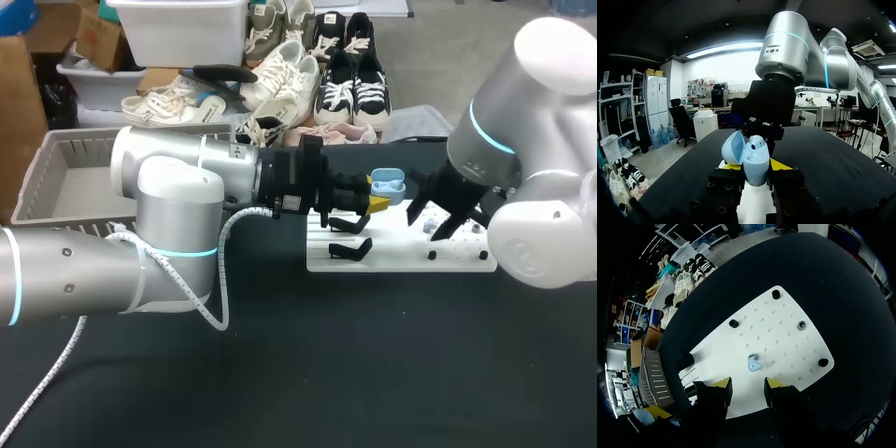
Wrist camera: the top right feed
front-most of the spot at pixel 808,123, the case located at 755,160: The case located at 755,160.
the case located at 755,160–the spot at pixel 808,123 distance: 304 centimetres.
line length the spot at pixel 801,104 to the spot at pixel 741,51: 239 centimetres.
line length the spot at pixel 735,138 to the spot at pixel 801,83: 15 centimetres.
the spot at pixel 801,83 or the spot at pixel 698,118 farther away: The spot at pixel 698,118.
camera-to-spot at pixel 741,51 distance: 300 centimetres.
depth order the spot at pixel 751,200 vs the spot at pixel 801,104 - farther: The spot at pixel 801,104.
the spot at pixel 735,138 z distance from camera: 10 centimetres.
